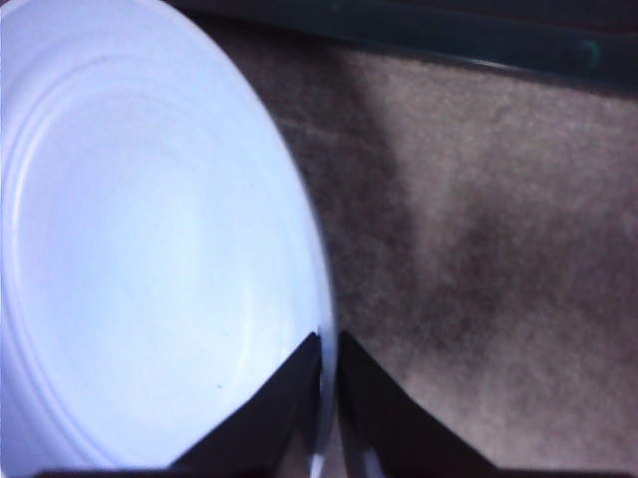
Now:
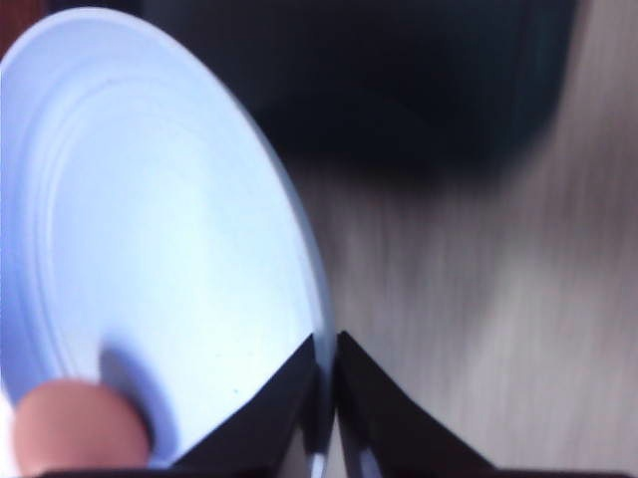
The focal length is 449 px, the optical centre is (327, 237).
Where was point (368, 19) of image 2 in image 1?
out of view
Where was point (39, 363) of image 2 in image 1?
out of view
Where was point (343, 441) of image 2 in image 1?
on the gripper
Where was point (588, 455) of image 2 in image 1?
out of view
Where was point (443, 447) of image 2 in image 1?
on the gripper
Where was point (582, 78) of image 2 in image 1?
out of view
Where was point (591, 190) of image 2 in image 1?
out of view
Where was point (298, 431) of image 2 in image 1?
on the gripper
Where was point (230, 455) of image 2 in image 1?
on the gripper
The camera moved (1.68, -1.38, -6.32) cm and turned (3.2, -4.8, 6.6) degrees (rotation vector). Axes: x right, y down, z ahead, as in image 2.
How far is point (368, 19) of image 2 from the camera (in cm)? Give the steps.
In image 1: out of view, so can't triangulate
Depth by eye ≈ 16.1 cm
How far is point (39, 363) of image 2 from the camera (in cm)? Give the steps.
In image 1: out of view, so can't triangulate
Depth by eye ≈ 19.2 cm
